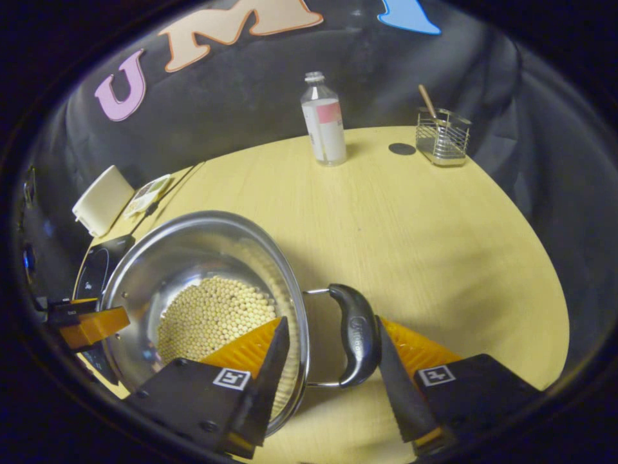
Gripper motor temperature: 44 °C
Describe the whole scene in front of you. You are looking down at a light wooden table with a shiny metal pot of small, round, pale yellow pieces close to your gripper. Farther back are a bottle with a white and pink label and a small wire basket with a stick-like handle poking out. Dark fabric hangs behind the table, with large colourful letters on it.
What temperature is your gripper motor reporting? My gripper motor is reporting 44 °C.
How far from the camera would you say the bottle at (323, 119) is? Use a full sentence. The distance from the camera to the bottle at (323, 119) is 27.9 cm.
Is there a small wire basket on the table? Yes, a small wire basket is standing near the far edge of the table.
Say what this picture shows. A gripper is reaching around the black handle of a metal pot holding many small, round, pale yellow pieces on a light wooden table.
